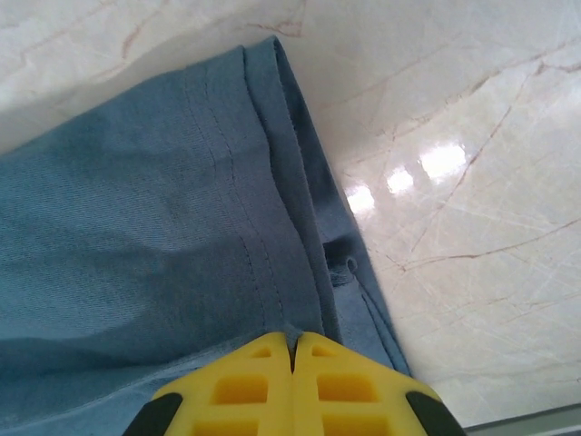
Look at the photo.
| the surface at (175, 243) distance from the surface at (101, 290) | 0.038 m |
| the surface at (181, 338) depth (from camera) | 0.152 m |
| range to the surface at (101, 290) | 0.143 m |
